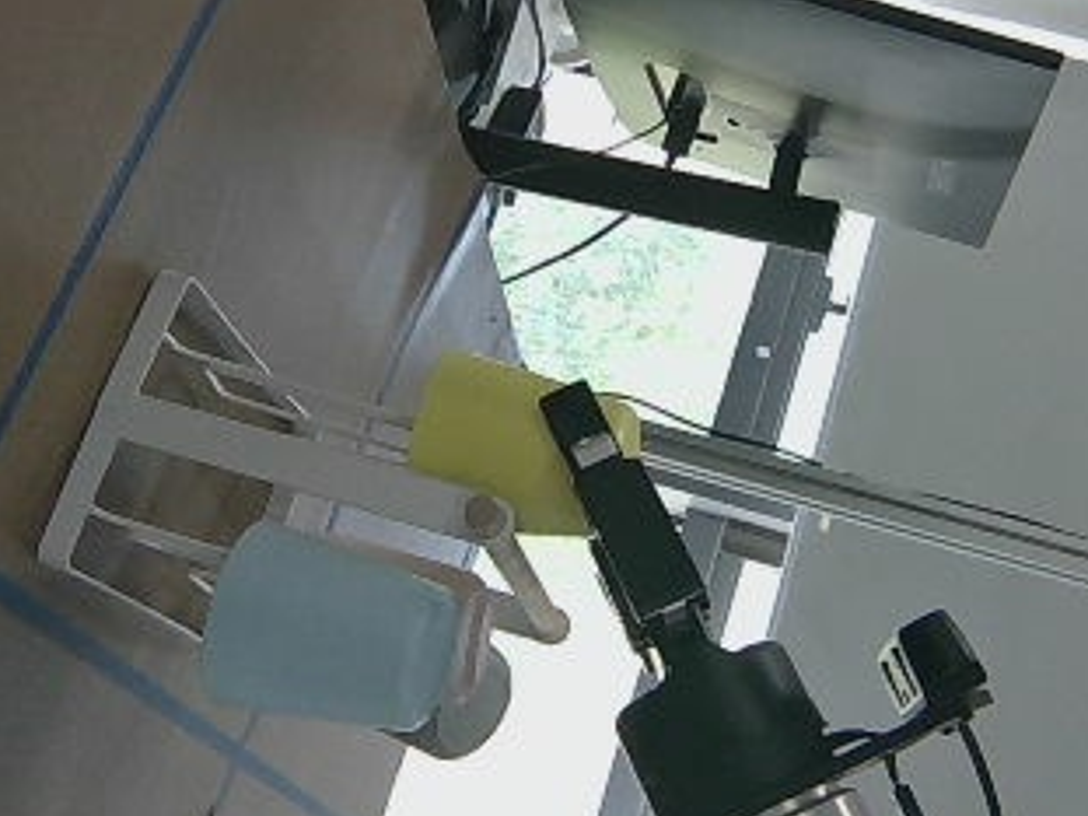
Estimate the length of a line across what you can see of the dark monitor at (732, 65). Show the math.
Actual size: about 31.3 cm
Edges: (573, 19), (1023, 151)
Size in pixels = sqrt((1023 - 573)^2 + (151 - 19)^2) = 469 px
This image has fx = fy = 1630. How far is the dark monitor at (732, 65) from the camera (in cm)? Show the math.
Depth = focal length * actual size / size in pixels = 1630 * 31.3 / 469 = 108.8 cm
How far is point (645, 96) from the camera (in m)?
1.24
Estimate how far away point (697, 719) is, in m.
0.59
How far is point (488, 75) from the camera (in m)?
1.27
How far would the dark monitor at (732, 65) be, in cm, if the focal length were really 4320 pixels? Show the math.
Depth = focal length * actual size / size in pixels = 4320 * 31.3 / 469 = 288.3 cm
